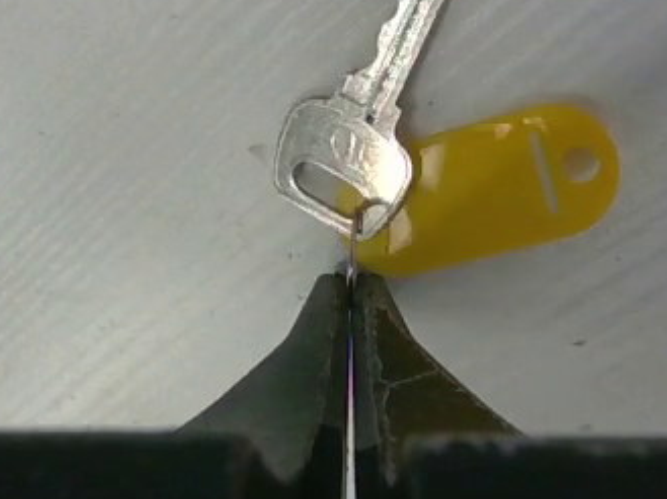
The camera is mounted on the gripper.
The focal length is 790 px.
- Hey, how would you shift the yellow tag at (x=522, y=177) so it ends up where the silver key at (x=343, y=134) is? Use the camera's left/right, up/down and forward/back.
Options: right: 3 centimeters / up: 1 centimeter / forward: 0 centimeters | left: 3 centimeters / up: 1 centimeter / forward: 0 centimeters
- left: 3 centimeters / up: 1 centimeter / forward: 0 centimeters
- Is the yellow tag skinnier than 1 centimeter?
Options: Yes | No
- No
